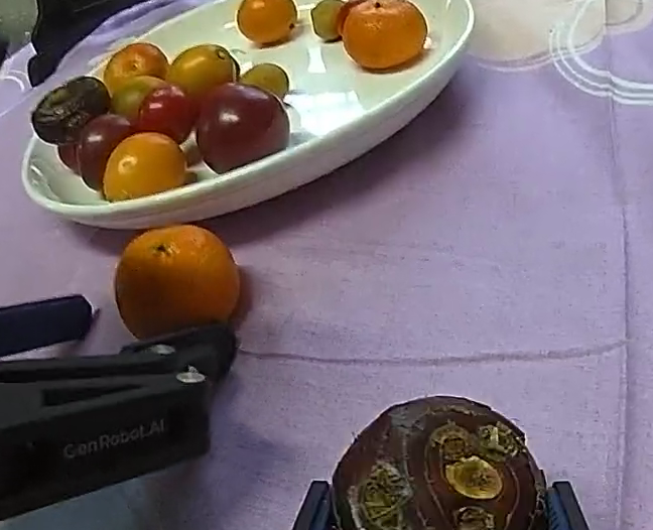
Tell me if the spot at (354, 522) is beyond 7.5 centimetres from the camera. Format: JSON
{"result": true}

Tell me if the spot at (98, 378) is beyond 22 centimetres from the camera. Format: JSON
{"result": false}

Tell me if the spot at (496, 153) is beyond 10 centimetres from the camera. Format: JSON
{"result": true}

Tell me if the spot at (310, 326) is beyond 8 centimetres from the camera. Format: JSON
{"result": true}

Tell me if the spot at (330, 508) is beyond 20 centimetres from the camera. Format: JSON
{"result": false}

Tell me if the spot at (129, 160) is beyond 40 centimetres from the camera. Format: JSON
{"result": false}

